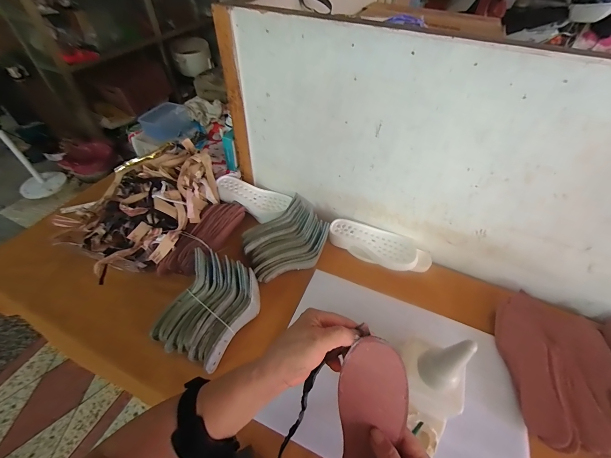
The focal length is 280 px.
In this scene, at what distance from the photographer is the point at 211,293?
2.151 feet

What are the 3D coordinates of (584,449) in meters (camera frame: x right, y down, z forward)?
(0.507, 0.401, 0.511)

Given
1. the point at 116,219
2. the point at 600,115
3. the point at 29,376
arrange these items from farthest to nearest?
the point at 29,376
the point at 116,219
the point at 600,115

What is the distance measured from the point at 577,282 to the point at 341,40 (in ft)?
2.496

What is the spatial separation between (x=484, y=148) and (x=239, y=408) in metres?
0.614

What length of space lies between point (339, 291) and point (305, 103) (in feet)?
1.565

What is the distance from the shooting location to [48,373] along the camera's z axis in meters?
1.189

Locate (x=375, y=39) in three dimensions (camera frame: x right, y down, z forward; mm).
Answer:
(129, -350, 520)

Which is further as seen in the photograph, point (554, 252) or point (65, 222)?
point (65, 222)

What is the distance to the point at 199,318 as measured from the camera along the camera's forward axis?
0.626 metres

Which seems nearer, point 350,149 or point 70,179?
point 350,149

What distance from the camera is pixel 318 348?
295mm

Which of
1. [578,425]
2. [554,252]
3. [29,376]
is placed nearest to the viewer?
[578,425]

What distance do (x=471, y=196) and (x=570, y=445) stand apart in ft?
1.610

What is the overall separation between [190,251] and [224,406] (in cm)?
50.4

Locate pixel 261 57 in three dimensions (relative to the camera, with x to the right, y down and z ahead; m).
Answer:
(-0.100, -0.386, 0.633)

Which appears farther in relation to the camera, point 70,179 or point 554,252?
point 70,179

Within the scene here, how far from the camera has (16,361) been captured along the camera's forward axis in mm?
1220

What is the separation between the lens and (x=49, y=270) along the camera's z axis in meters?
0.752

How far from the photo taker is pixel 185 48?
2278 mm

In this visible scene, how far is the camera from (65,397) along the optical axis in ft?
3.725

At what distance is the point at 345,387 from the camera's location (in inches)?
12.42
